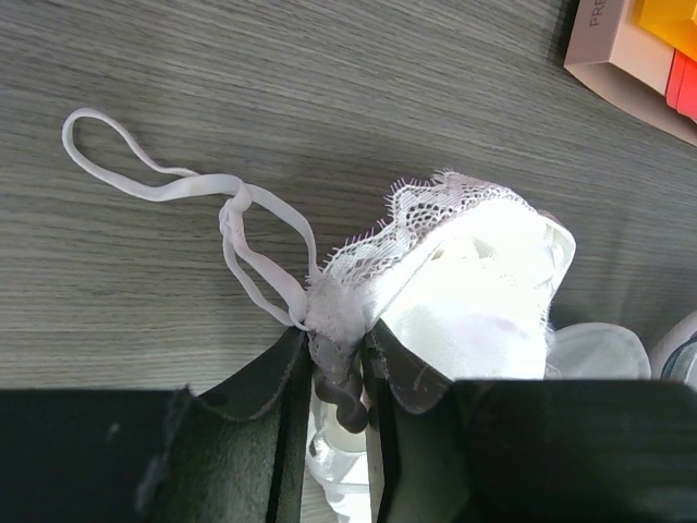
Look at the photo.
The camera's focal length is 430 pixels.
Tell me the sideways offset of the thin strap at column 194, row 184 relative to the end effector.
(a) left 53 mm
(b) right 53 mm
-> a
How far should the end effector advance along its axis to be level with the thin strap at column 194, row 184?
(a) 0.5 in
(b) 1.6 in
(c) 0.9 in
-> b
